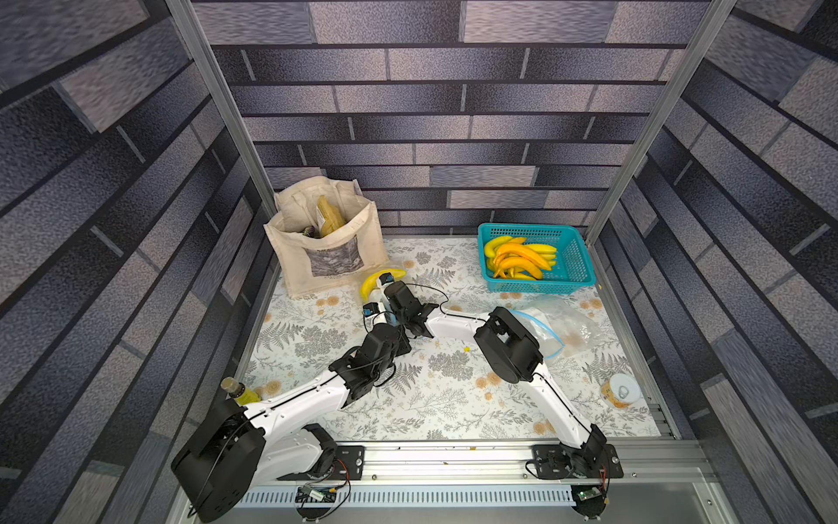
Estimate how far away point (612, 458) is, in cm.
75.8
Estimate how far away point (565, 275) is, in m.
1.11
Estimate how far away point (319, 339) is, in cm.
96.7
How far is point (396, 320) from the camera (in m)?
0.86
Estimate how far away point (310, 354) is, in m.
0.93
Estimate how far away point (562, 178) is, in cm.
108.4
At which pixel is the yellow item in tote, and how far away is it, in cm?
(334, 218), 95.6 cm
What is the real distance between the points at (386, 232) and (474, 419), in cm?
74.6
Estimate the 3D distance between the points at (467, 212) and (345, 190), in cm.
45.3
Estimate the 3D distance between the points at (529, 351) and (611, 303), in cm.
62.2
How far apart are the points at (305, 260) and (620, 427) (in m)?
0.96
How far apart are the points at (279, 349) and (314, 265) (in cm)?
26.8
